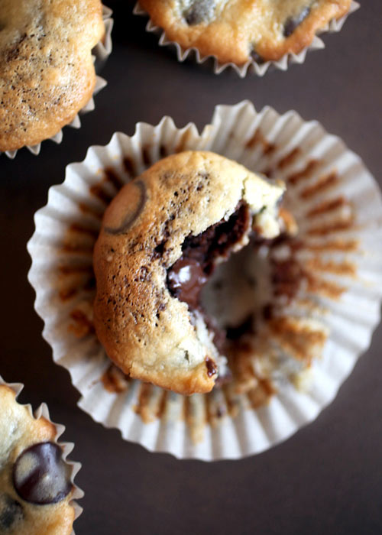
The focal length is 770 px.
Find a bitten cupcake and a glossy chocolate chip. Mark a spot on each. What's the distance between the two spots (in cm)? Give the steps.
Bitten cupcake: pixel (174, 264), depth ≈ 19.7 cm
Glossy chocolate chip: pixel (42, 475), depth ≈ 19.2 cm
Offset in the image plane ≈ 6.2 cm
Depth offset = 19.7 − 19.2 = 0.5 cm
Total distance = √(offset in the image plane² + depth offset²) = √(6.2² + 0.5²) = 6.2 cm
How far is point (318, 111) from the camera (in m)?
0.227
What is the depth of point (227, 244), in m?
0.209
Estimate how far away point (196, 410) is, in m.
0.221
